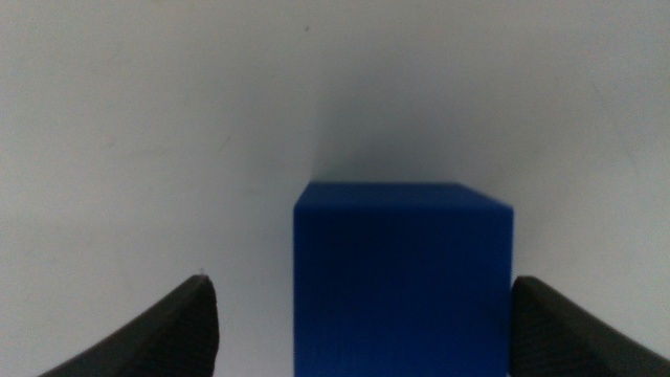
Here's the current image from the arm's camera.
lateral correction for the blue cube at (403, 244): right
